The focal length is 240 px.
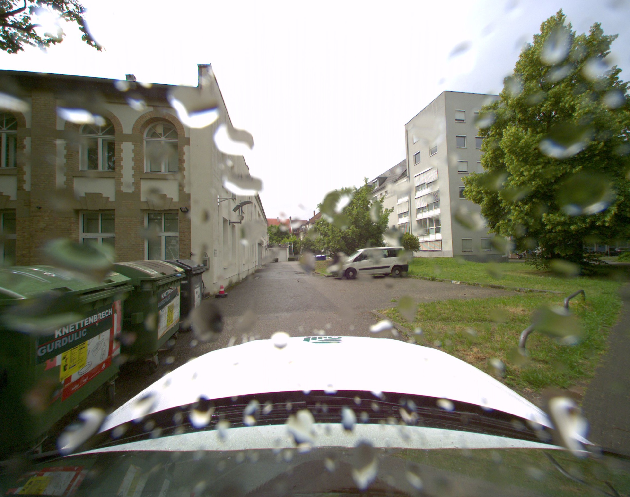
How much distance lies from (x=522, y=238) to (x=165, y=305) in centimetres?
1607

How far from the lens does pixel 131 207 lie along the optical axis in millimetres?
8591

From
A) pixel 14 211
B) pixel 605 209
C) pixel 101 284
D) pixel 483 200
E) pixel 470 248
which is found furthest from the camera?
pixel 470 248

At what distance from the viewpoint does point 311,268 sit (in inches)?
935

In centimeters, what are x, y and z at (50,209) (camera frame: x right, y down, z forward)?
(-920, -129, 808)

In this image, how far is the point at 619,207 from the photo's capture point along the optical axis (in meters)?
10.2

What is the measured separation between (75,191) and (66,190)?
0.25 metres

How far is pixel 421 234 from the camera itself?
32339 millimetres

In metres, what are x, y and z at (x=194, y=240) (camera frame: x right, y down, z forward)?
(-4.66, -0.25, 8.80)

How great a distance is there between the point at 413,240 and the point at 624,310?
24.4 meters

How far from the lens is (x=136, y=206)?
8.60 metres

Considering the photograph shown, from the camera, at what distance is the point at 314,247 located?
232 feet

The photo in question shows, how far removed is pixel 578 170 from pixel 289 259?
2189 inches

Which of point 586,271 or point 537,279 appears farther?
point 586,271

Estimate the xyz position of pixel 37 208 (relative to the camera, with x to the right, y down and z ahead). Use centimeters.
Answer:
(-961, -131, 804)

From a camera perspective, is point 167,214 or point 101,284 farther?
point 167,214

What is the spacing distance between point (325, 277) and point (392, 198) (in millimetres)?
27570

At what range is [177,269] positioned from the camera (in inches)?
146

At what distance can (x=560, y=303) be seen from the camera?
17.5 feet

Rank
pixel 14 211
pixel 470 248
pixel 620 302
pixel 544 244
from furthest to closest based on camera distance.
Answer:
1. pixel 470 248
2. pixel 544 244
3. pixel 14 211
4. pixel 620 302

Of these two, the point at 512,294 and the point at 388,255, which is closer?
the point at 512,294

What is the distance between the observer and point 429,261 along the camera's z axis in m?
21.8

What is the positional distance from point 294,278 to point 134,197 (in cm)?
879
